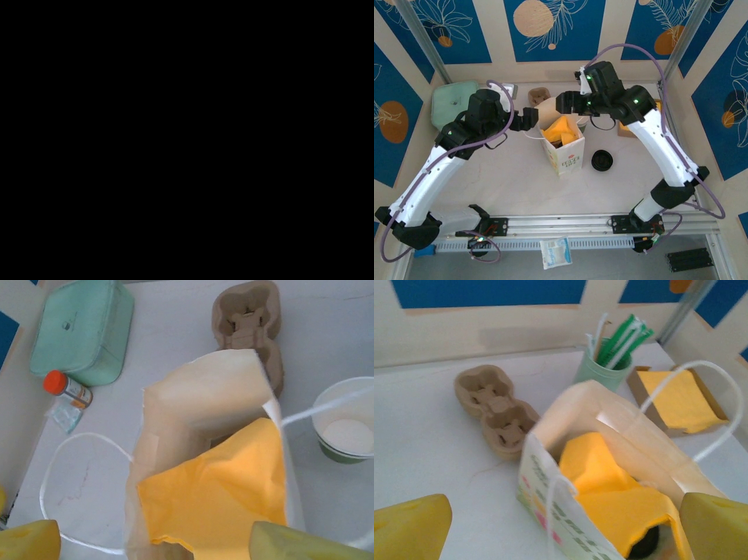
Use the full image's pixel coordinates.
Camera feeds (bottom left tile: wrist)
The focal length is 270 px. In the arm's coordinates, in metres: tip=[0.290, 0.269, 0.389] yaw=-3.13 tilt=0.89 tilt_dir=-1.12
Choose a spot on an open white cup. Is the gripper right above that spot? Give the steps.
Open white cup: at (346, 430)
Going straight down, the gripper lands at: (240, 529)
Error right in the image ~ 0.120 m
Error up in the image ~ 0.132 m
Image right, in the arm's axes = (cos(yaw), sin(yaw)) = (cos(-3.13), sin(-3.13)) = (-1.000, -0.012)
Image up, in the arm's axes = (-sin(yaw), cos(yaw)) = (0.012, -1.000)
Move = error right * image right + error up * image up = 0.120 * (-1.000, -0.012) + 0.132 * (0.012, -1.000) = (-0.118, -0.133) m
Goal = tip + move = (0.290, 0.269) + (-0.118, -0.133) = (0.172, 0.136) m
Distance to move = sqrt((-0.118)**2 + (-0.133)**2) = 0.178 m
Lined up (within 0.02 m)? 0.178 >= 0.02, so no
